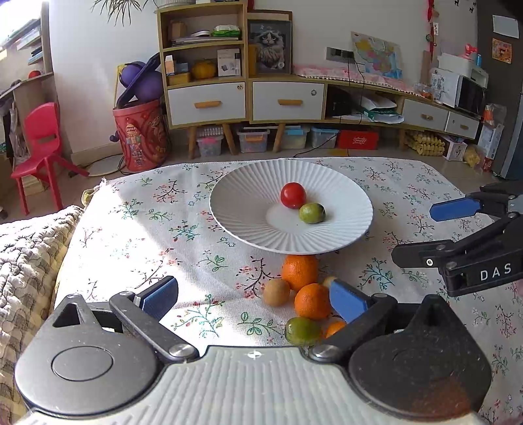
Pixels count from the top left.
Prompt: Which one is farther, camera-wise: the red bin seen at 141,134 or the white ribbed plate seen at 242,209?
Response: I think the red bin.

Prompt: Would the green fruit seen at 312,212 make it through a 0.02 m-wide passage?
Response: No.

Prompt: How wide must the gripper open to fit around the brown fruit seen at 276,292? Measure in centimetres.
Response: Maybe 2.6 cm.

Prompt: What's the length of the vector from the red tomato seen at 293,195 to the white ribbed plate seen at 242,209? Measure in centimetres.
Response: The distance is about 7.2 cm.

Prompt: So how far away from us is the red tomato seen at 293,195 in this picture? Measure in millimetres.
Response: The red tomato seen at 293,195 sits about 328 mm away.

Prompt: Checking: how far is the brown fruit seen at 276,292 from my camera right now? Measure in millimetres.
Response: 223 mm or so.

